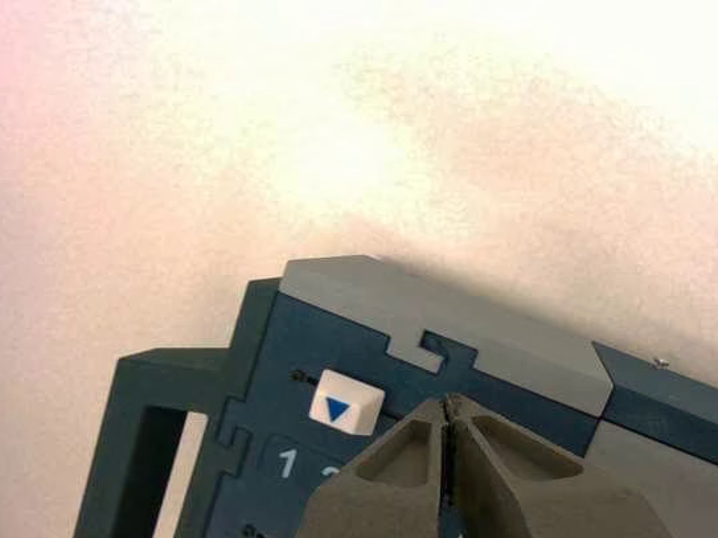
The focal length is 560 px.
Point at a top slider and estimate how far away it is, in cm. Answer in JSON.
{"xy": [348, 403], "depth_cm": 15.8}
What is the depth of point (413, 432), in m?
0.11
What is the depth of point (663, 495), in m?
0.15
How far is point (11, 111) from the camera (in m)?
0.29
